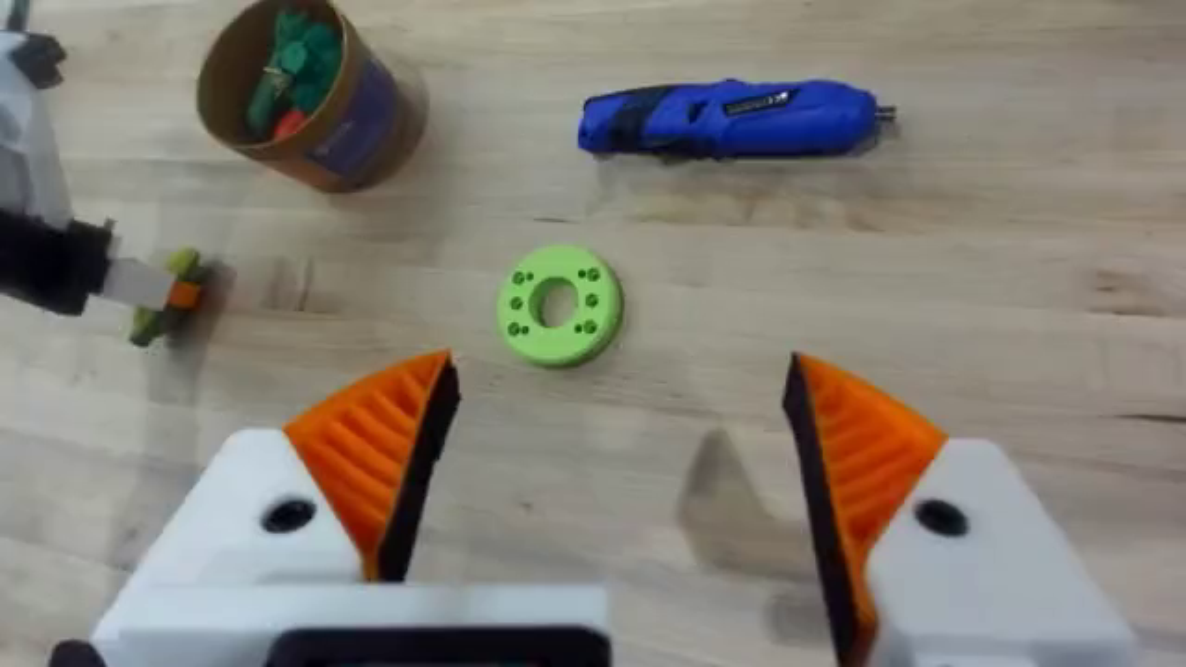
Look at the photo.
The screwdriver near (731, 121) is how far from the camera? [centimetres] 45.7 cm.
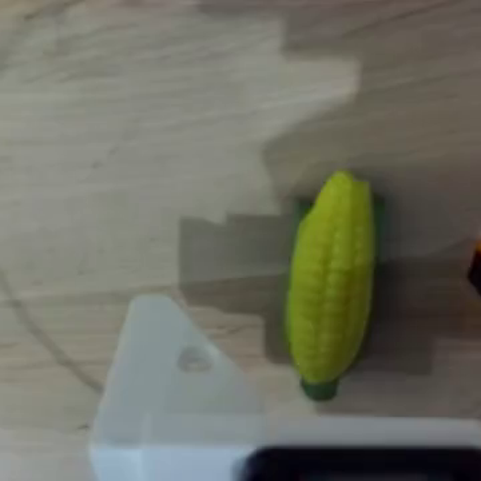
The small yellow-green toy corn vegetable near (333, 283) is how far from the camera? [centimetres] 17.8 cm.
